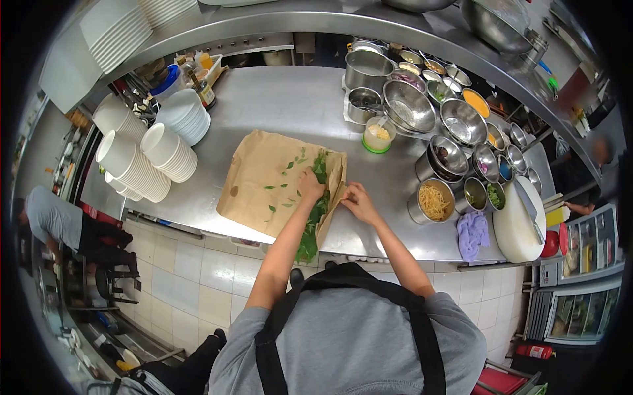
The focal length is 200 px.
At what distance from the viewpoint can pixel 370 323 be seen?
0.684 feet

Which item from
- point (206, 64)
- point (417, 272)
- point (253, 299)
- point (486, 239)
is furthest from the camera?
point (206, 64)

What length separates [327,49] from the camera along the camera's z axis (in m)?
1.223

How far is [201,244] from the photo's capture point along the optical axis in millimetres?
1455

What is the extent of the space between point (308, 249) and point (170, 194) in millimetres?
587

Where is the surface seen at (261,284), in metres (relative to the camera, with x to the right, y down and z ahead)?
(-0.116, 0.157, 0.346)

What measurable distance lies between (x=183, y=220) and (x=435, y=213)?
2.743 ft

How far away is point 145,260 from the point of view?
1400 mm

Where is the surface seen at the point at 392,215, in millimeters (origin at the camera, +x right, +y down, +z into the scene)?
(242, 49, 676)

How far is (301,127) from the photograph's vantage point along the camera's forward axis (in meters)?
0.707

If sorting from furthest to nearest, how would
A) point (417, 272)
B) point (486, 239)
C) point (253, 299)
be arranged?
point (486, 239) > point (417, 272) > point (253, 299)

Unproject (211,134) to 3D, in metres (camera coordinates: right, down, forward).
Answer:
(-0.468, -0.278, 0.723)

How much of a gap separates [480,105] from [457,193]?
0.511 metres

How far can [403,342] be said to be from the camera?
17.8 cm

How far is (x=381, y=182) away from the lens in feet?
2.215

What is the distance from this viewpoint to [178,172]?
0.575 m

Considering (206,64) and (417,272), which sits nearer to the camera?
(417,272)

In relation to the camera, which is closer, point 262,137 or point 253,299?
point 253,299

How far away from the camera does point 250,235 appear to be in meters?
0.570

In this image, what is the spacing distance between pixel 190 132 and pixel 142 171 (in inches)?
9.16

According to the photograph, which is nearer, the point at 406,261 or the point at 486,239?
the point at 406,261

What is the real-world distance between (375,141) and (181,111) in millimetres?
692

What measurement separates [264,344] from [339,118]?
0.719 metres
